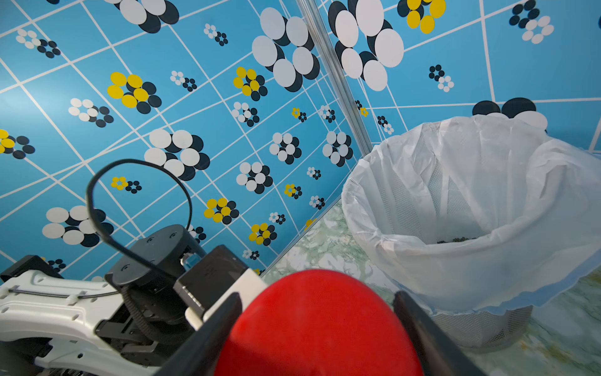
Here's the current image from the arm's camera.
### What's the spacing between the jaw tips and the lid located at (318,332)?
about 2.6 centimetres

